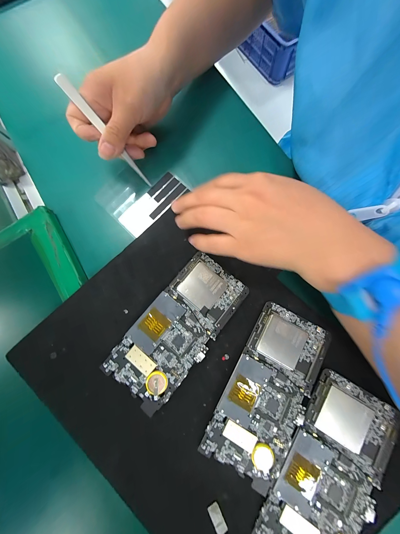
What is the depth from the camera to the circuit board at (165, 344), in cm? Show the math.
Edge pixels: (232, 275), (131, 394)
Real size parallel to the image plane ≈ 16.2 cm
Size in the image = sqrt((232 - 131)^2 + (394 - 275)^2) = 156 px
Focal length ≈ 200 px
Distance = focal length * real size / size in the image = 200 * 16.2 / 156 = 20.8 cm
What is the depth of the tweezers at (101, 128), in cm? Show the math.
Edge pixels: (56, 74), (149, 186)
Real size parallel to the image plane ≈ 16.2 cm
Size in the image = sqrt((149 - 56)^2 + (186 - 74)^2) = 146 px
Distance = focal length * real size / size in the image = 200 * 16.2 / 146 = 22.2 cm
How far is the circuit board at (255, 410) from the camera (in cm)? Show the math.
Edge pixels: (307, 320), (237, 471)
Real size parallel to the image plane ≈ 16.1 cm
Size in the image = sqrt((307 - 237)^2 + (471 - 320)^2) = 166 px
Distance = focal length * real size / size in the image = 200 * 16.1 / 166 = 19.4 cm
